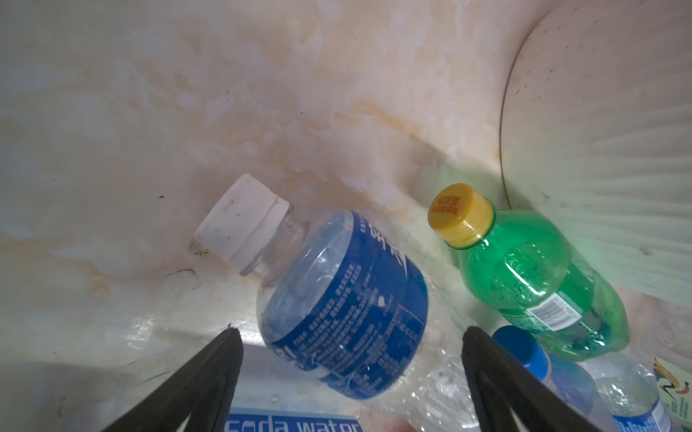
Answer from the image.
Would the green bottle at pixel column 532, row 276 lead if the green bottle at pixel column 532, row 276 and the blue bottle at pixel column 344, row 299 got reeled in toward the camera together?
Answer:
no
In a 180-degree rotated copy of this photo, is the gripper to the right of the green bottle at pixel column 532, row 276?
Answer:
yes
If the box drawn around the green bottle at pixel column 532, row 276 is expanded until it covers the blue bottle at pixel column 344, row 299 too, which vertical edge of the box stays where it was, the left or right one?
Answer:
right
